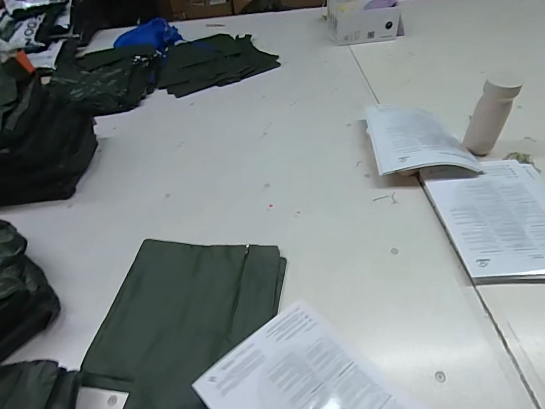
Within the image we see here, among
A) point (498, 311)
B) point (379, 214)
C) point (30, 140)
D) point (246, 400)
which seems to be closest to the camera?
point (246, 400)

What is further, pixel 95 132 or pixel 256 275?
pixel 95 132

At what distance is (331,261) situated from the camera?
63.5cm

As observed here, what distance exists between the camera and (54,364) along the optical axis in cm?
49.0

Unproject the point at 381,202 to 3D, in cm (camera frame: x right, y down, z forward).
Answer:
(23.8, -0.5, 72.3)

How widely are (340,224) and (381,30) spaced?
1005mm

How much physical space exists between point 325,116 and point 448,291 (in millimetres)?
608

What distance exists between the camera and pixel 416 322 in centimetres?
53.5

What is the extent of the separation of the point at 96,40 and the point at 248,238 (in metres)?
1.567

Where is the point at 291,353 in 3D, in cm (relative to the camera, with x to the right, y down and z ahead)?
(2.7, 21.3, 47.3)

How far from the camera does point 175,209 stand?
0.773 m

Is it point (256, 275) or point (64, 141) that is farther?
point (64, 141)

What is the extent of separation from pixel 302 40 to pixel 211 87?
1.685 feet

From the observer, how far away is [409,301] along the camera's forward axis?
0.561 metres

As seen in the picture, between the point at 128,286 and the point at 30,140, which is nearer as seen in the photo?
the point at 128,286

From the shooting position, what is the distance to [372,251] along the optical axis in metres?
0.640

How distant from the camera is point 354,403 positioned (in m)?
0.428

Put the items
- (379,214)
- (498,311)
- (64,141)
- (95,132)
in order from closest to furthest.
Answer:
(498,311) < (379,214) < (64,141) < (95,132)

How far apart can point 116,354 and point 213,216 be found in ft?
1.072

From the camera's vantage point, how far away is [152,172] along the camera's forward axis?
87.5cm

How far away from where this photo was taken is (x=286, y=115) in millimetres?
1013

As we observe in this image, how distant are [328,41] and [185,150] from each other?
0.865 m

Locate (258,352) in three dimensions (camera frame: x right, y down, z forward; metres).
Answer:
(-0.020, 0.211, 0.471)
